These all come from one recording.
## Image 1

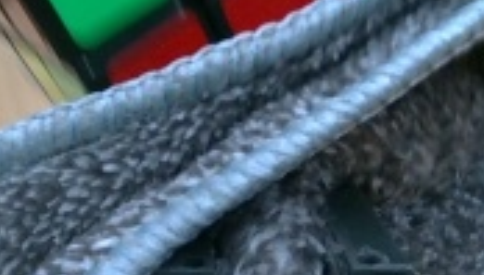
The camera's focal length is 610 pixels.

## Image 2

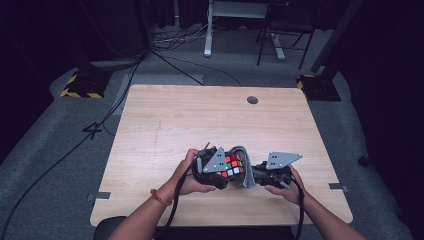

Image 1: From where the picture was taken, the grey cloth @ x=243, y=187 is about 8 cm away.
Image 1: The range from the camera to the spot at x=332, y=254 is 8 cm.
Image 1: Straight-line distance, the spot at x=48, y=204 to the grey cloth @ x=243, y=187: 3 cm.
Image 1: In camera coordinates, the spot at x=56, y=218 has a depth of 8 cm.
